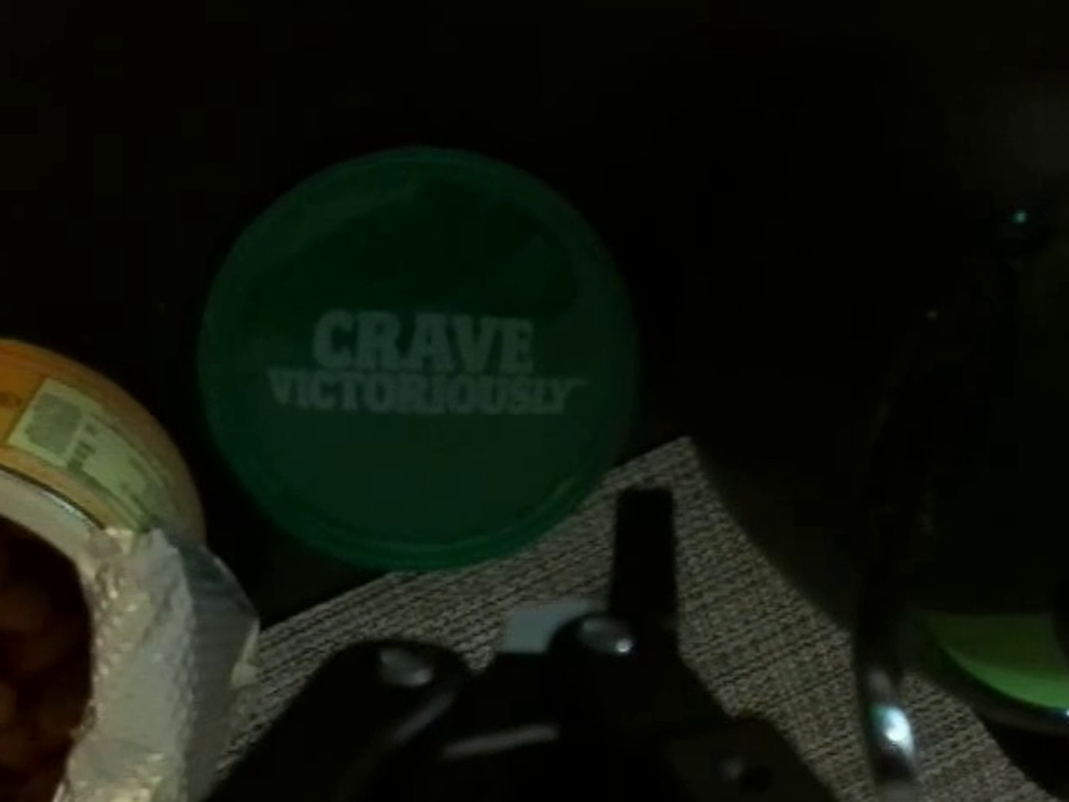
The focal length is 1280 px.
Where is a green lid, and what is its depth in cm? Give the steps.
Location: (420, 317)
Edges: (243, 482), (593, 237)
Size in pixels = √((593 - 243)² + (482 - 237)²) = 427 px
Physical size ≈ 8.4 cm
Depth = focal length · physical size / size in pixels = 1280 · 8.4 / 427 = 25.2 cm
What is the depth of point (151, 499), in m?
0.219
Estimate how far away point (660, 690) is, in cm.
11.4
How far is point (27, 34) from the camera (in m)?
0.224
